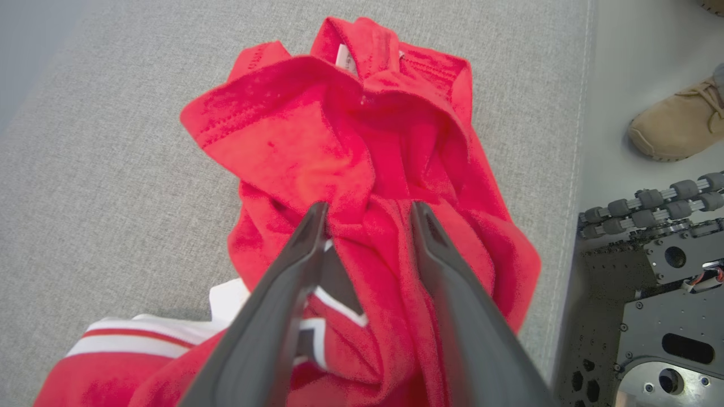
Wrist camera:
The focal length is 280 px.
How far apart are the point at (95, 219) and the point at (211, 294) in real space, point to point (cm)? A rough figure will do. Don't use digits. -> ten centimetres
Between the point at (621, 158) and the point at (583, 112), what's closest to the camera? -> the point at (583, 112)
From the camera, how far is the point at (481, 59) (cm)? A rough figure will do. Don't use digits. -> eighteen centimetres
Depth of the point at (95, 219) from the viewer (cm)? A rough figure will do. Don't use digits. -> seventeen centimetres
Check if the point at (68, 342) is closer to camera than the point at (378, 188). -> no
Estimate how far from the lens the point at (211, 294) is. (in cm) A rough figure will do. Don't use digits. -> fourteen centimetres
